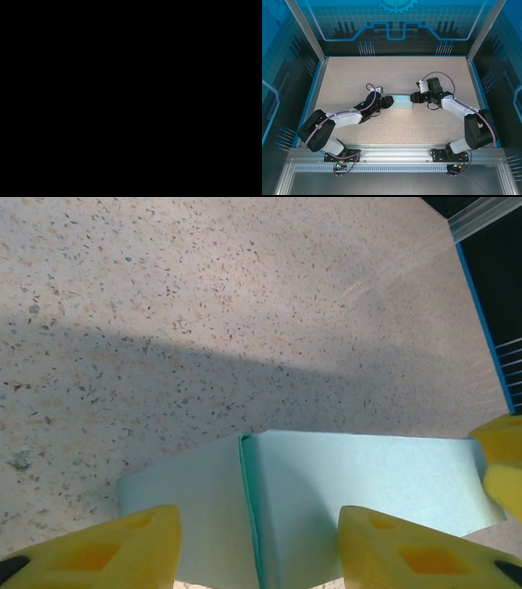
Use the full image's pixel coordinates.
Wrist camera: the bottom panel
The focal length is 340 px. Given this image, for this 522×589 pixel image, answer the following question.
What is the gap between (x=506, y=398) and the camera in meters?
0.588

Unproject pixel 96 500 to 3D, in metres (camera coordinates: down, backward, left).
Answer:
(0.049, -0.152, 0.074)

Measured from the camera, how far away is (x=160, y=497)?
0.129 meters

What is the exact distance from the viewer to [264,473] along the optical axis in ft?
0.291

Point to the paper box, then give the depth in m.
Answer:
(368,478), 0.112 m

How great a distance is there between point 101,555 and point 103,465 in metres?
0.097

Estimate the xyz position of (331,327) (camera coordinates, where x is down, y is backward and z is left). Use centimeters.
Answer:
(-5.8, -30.8, -6.3)

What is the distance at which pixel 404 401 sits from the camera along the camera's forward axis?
1.149 feet

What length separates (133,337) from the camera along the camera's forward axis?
18.6 cm

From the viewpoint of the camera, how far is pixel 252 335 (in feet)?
0.799

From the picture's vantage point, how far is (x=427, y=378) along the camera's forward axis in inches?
15.78

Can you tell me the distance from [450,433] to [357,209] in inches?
11.34

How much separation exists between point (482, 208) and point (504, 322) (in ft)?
0.711

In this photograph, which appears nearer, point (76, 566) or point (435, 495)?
point (76, 566)

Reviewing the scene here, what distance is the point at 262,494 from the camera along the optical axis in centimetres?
8.7

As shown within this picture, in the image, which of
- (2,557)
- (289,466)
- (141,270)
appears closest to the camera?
(289,466)

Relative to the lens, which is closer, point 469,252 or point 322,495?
point 322,495

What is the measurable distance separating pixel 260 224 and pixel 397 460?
23.7 cm
